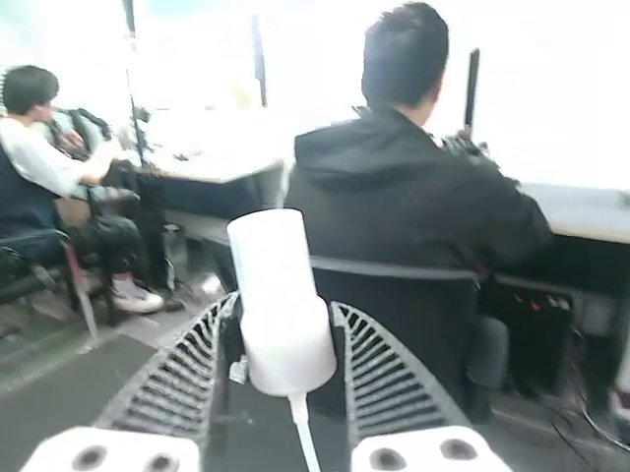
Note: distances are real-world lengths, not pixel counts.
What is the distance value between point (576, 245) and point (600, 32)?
0.689 meters

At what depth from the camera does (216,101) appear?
8.116ft

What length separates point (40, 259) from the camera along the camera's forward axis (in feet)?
5.600

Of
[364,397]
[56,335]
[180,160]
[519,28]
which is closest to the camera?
[364,397]

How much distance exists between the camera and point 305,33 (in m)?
2.077

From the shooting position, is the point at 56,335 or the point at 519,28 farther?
the point at 56,335

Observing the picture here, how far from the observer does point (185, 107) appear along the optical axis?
256.1 centimetres

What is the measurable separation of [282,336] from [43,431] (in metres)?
0.621

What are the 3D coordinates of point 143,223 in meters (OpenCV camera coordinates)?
(-0.823, -0.033, 2.209)

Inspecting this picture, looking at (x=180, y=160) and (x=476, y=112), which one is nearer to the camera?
(x=476, y=112)

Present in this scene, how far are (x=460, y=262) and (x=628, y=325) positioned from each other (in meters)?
0.870

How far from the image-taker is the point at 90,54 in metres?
2.641

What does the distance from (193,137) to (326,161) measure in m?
2.052

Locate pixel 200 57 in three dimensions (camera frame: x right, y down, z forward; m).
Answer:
(-0.599, -0.943, 2.444)

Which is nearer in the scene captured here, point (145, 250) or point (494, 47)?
point (494, 47)

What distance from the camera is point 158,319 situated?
1990 mm

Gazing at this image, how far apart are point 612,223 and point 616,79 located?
0.534m

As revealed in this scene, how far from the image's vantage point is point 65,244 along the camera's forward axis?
1.766m

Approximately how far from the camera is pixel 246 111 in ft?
7.860

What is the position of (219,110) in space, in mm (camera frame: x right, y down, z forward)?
(-505, -664, 2478)

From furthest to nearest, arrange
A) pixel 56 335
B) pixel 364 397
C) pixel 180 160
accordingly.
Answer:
pixel 180 160
pixel 56 335
pixel 364 397

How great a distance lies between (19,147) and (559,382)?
191.3cm

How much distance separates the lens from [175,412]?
8.6 centimetres
